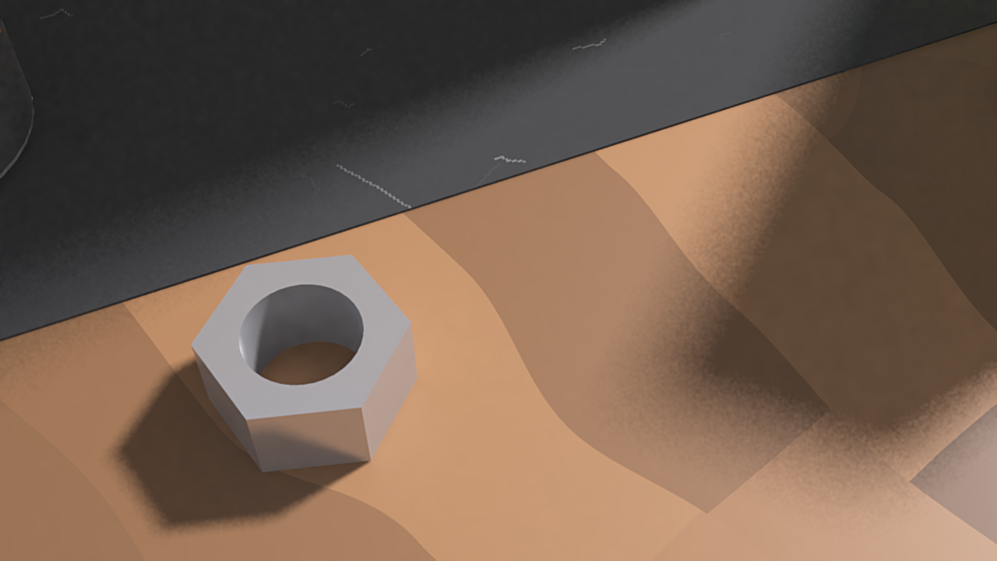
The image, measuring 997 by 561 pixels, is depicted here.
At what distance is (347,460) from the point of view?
229mm

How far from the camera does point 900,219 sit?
26.2cm

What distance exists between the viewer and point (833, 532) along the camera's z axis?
22.0 cm

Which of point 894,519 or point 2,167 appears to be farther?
point 2,167

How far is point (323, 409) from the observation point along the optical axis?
21.7 centimetres

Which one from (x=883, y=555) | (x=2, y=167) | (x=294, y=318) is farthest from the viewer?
(x=2, y=167)

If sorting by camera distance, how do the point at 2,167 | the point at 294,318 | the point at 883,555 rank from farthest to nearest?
1. the point at 2,167
2. the point at 294,318
3. the point at 883,555

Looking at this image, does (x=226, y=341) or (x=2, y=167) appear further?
(x=2, y=167)

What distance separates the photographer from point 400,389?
0.765ft

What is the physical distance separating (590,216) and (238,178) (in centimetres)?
7.1

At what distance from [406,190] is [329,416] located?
2.54 inches

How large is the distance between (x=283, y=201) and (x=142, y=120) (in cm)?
3.9

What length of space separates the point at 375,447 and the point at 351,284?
0.028m

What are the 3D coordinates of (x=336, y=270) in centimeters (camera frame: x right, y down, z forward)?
(-2.8, -0.2, 23.4)

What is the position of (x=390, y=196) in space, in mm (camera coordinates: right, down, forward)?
(-21, -17, 267)

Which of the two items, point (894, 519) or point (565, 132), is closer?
point (894, 519)

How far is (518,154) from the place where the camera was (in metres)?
0.273

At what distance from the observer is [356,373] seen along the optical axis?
0.724 ft

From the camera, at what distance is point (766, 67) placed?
28.8cm

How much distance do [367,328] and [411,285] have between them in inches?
1.13

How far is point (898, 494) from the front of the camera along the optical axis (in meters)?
0.224

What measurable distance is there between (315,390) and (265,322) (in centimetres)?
2.2

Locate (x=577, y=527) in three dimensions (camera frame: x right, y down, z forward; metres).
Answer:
(0.013, 0.041, 0.222)
